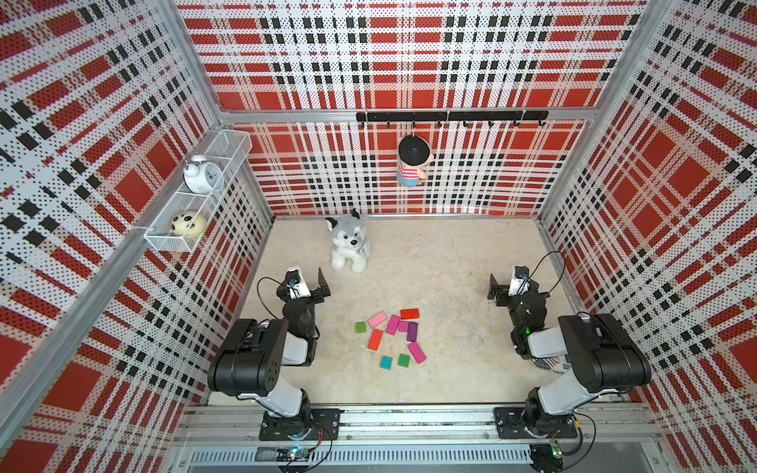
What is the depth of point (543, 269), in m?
1.072
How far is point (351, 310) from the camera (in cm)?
97.0
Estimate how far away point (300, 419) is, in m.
0.649
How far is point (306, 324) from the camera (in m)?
0.725
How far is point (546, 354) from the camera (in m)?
0.643
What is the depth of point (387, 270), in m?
1.077
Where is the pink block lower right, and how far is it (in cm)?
(415, 349), 87.7 cm
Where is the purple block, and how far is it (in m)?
(412, 333), 0.913 m
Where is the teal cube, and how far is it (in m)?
(386, 362), 0.863 m
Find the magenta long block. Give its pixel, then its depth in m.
(393, 323), 0.937 m
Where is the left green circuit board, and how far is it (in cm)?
(297, 454), 70.1 cm
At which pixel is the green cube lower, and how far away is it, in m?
(403, 360), 0.857 m
